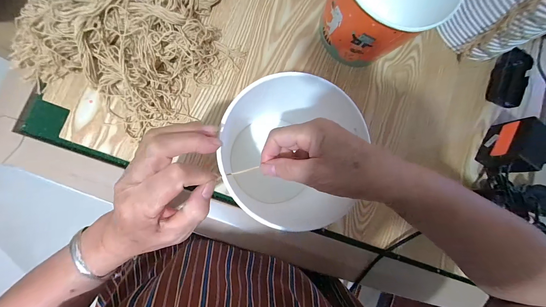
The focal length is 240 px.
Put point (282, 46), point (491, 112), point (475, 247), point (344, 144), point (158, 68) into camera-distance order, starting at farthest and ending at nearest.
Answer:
point (491, 112) → point (282, 46) → point (158, 68) → point (475, 247) → point (344, 144)

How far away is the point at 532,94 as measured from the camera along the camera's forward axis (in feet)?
1.563

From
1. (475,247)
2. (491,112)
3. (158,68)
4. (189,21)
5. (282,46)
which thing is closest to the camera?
(475,247)

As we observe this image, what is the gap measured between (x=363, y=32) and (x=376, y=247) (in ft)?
1.080

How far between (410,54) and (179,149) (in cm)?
44.8

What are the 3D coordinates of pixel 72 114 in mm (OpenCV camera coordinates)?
(-292, -57, 350)

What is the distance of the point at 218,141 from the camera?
0.681ft

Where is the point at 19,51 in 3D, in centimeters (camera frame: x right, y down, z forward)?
(-35.4, -14.2, 33.5)

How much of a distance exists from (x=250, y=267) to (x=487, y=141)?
0.468m

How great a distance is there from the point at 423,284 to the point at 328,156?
0.400m

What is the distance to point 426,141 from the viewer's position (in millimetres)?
434

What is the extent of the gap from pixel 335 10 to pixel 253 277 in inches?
15.34

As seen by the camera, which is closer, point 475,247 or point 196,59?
point 475,247

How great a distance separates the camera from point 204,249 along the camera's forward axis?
0.344 metres

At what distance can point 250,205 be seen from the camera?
0.358 m

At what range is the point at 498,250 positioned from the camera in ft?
0.713

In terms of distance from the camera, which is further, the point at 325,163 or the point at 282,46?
the point at 282,46

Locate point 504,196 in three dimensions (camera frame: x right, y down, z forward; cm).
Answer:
(39.5, 7.3, 41.0)

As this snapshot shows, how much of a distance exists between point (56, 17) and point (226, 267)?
1.306 feet

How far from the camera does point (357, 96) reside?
42.1cm

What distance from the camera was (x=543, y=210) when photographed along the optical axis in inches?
14.93

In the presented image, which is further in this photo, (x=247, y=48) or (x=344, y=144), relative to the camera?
(x=247, y=48)
